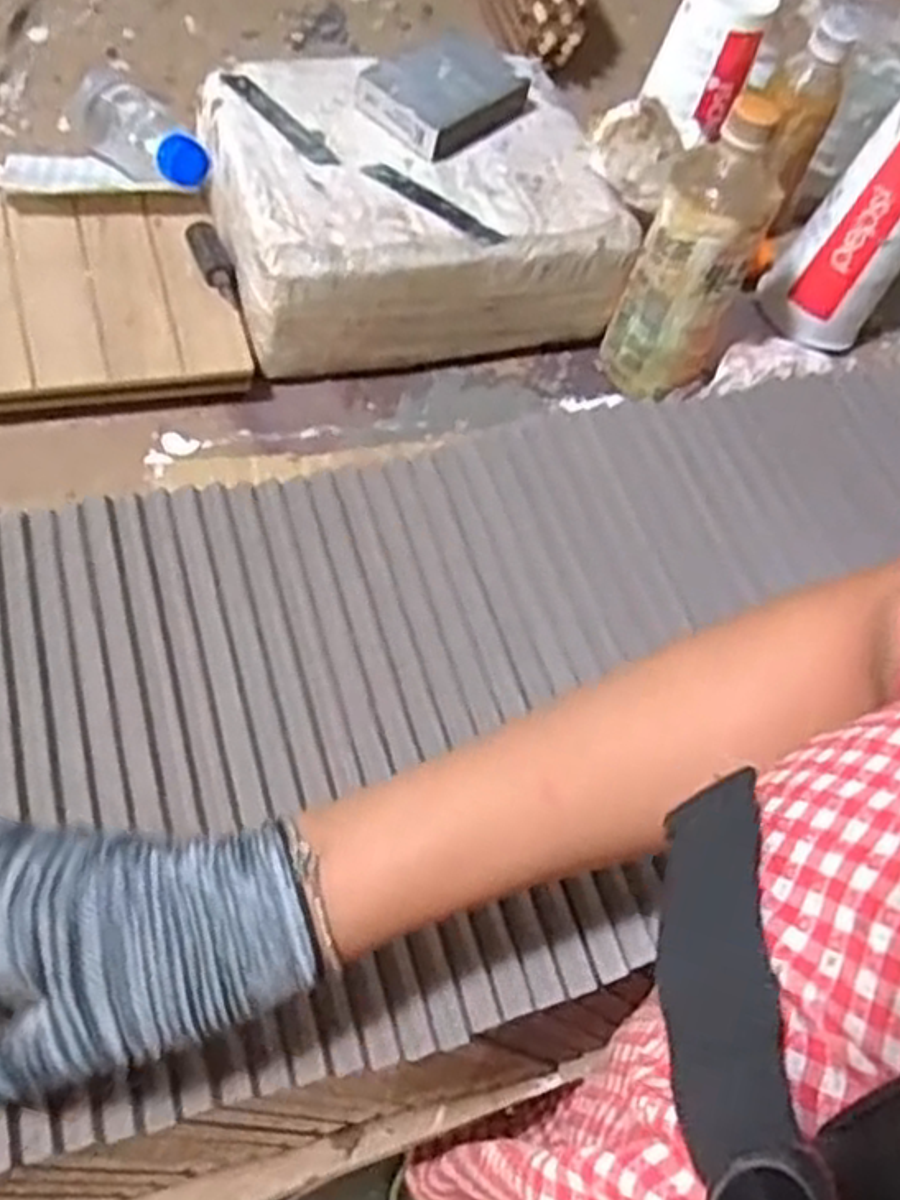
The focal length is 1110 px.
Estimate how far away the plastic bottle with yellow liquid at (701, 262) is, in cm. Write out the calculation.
Edge pixels: (763, 87), (641, 399)
True span ≈ 22.0 cm
Span in the image = √((763 - 641)² + (399 - 87)²) = 335 px
Depth = focal length · true span / span in the image = 1110 · 22.0 / 335 = 72.9 cm
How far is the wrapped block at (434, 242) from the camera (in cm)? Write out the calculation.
Edge pixels: (214, 222), (638, 222)
True span ≈ 29.4 cm
Span in the image = 638 - 214 = 424 px
Depth = focal length · true span / span in the image = 1110 · 29.4 / 424 = 77.0 cm
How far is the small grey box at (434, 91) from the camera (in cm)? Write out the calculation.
Edge pixels: (358, 99), (530, 99)
True span ≈ 11.7 cm
Span in the image = 530 - 358 = 172 px
Depth = focal length · true span / span in the image = 1110 · 11.7 / 172 = 75.5 cm
